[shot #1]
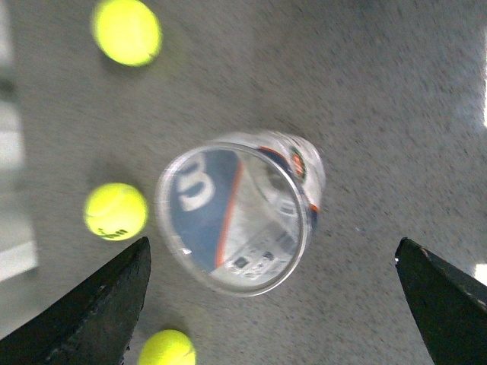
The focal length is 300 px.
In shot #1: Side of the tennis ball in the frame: left.
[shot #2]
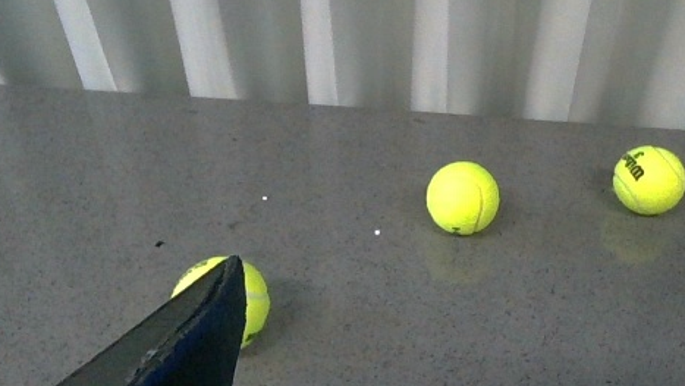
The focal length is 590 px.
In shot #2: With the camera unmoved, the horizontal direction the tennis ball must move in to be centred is left.
